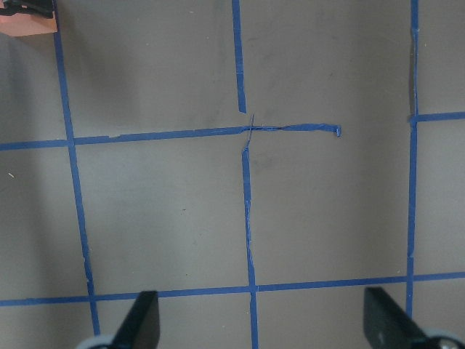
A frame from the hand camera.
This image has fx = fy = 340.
The Euclidean distance from the gripper fingertips to the orange block is 44 cm.
